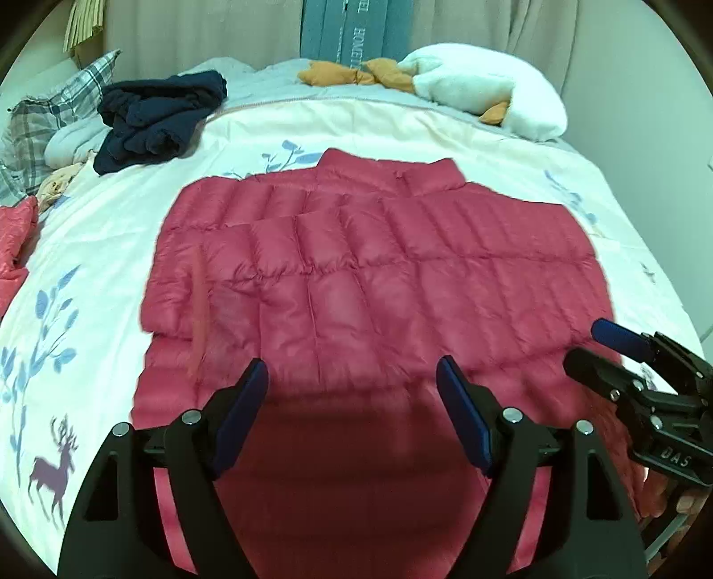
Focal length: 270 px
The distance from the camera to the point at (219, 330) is 13.9 cm.
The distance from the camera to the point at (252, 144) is 42.1 cm.
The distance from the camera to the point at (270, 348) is 14.4 cm.
